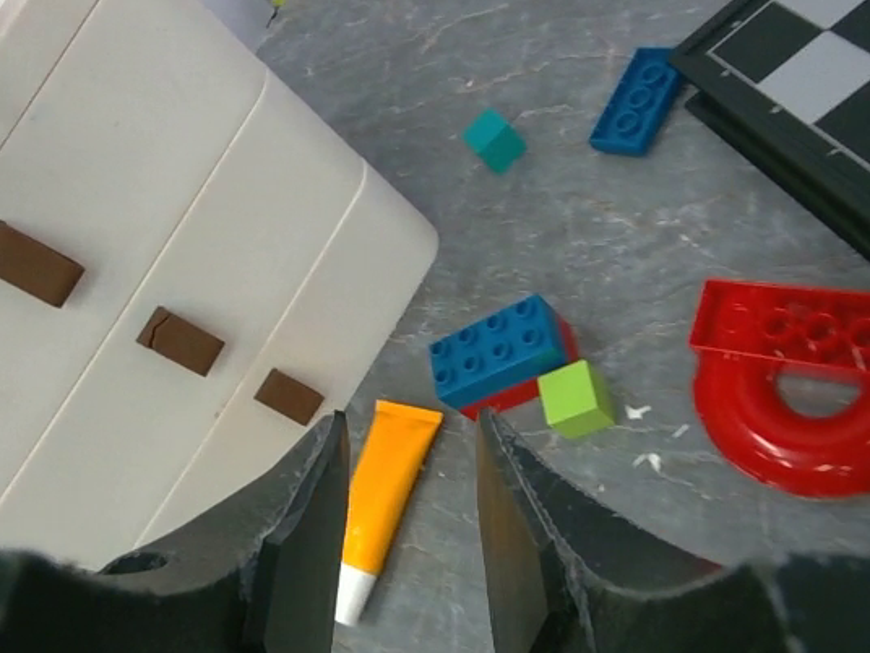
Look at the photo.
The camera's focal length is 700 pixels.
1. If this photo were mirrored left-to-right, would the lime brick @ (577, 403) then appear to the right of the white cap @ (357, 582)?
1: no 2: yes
1
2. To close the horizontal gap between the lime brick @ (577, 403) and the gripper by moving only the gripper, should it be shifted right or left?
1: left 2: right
2
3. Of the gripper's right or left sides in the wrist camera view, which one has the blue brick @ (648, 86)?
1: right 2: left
1
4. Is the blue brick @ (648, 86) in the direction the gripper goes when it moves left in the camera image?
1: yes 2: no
2
